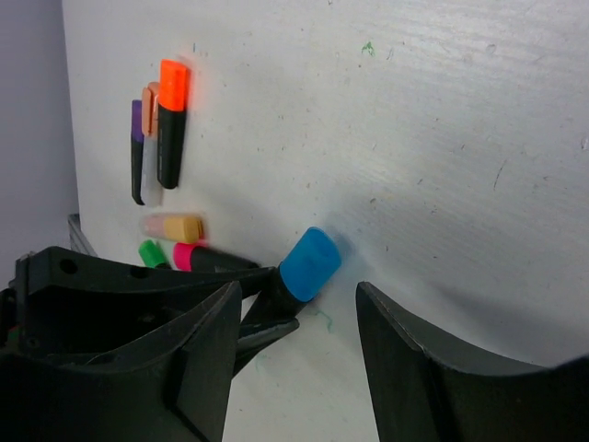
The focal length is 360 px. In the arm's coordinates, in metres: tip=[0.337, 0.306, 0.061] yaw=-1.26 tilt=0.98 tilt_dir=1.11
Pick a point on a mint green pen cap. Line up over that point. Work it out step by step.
Mint green pen cap: pixel (152, 255)
Spot straight below the gripper: (370, 245)
Gap right in the picture ~ -0.257 m
Gap up in the picture ~ -0.068 m
Picture right, in the arm's axes = (cos(yaw), sin(yaw)) = (cos(-1.26), sin(-1.26)) = (0.306, -0.952)
Picture up, in the arm's axes = (-sin(yaw), cos(yaw)) = (0.952, 0.306)
Move = gap right * picture right + gap up * picture up = -0.257 * (0.306, -0.952) + (-0.068) * (0.952, 0.306) = (-0.143, 0.224) m
New position = tip + move = (0.337, 0.306) + (-0.143, 0.224) = (0.194, 0.530) m
Length of the move = sqrt((-0.143)**2 + 0.224**2) = 0.266 m
Lined up to begin with (within 0.02 m)? 0.266 >= 0.02, so no
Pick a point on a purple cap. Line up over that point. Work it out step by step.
Purple cap: pixel (135, 117)
Spot straight below the gripper: (370, 245)
Gap right in the picture ~ -0.251 m
Gap up in the picture ~ 0.068 m
Picture right, in the arm's axes = (cos(yaw), sin(yaw)) = (cos(-1.26), sin(-1.26)) = (0.306, -0.952)
Picture up, in the arm's axes = (-sin(yaw), cos(yaw)) = (0.952, 0.306)
Move = gap right * picture right + gap up * picture up = -0.251 * (0.306, -0.952) + 0.068 * (0.952, 0.306) = (-0.012, 0.260) m
New position = tip + move = (0.337, 0.306) + (-0.012, 0.260) = (0.325, 0.566) m
Length of the move = sqrt((-0.012)**2 + 0.260**2) = 0.260 m
Lined up to begin with (within 0.02 m)? 0.260 >= 0.02, so no
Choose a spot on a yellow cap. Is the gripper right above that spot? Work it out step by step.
Yellow cap: pixel (185, 229)
Spot straight below the gripper: (370, 245)
Gap right in the picture ~ -0.170 m
Gap up in the picture ~ -0.022 m, after correcting for the viewing angle (in raw pixels, the point is above the landing spot)
Picture right, in the arm's axes = (cos(yaw), sin(yaw)) = (cos(-1.26), sin(-1.26)) = (0.306, -0.952)
Picture up, in the arm's axes = (-sin(yaw), cos(yaw)) = (0.952, 0.306)
Move = gap right * picture right + gap up * picture up = -0.170 * (0.306, -0.952) + (-0.022) * (0.952, 0.306) = (-0.073, 0.155) m
New position = tip + move = (0.337, 0.306) + (-0.073, 0.155) = (0.264, 0.461) m
Length of the move = sqrt((-0.073)**2 + 0.155**2) = 0.171 m
Lined up (within 0.02 m)? 0.171 >= 0.02, so no
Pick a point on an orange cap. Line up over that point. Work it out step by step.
Orange cap: pixel (172, 71)
Spot straight below the gripper: (370, 245)
Gap right in the picture ~ -0.173 m
Gap up in the picture ~ 0.099 m
Picture right, in the arm's axes = (cos(yaw), sin(yaw)) = (cos(-1.26), sin(-1.26)) = (0.306, -0.952)
Picture up, in the arm's axes = (-sin(yaw), cos(yaw)) = (0.952, 0.306)
Move = gap right * picture right + gap up * picture up = -0.173 * (0.306, -0.952) + 0.099 * (0.952, 0.306) = (0.041, 0.195) m
New position = tip + move = (0.337, 0.306) + (0.041, 0.195) = (0.378, 0.501) m
Length of the move = sqrt(0.041**2 + 0.195**2) = 0.199 m
Lined up to begin with (within 0.02 m)? 0.199 >= 0.02, so no
